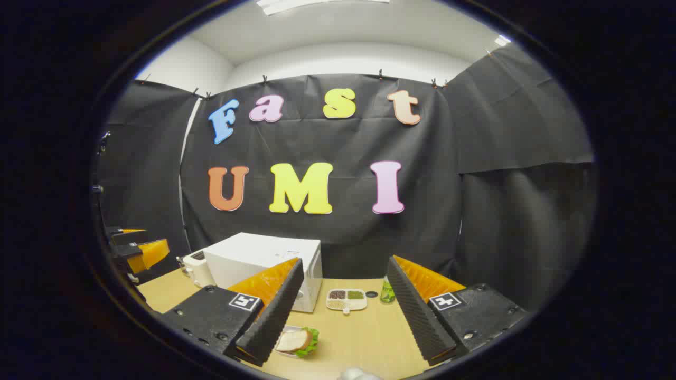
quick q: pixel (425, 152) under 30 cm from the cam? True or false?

false

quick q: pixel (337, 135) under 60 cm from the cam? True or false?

false

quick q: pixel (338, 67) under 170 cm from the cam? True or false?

true

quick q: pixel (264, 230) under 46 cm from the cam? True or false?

false

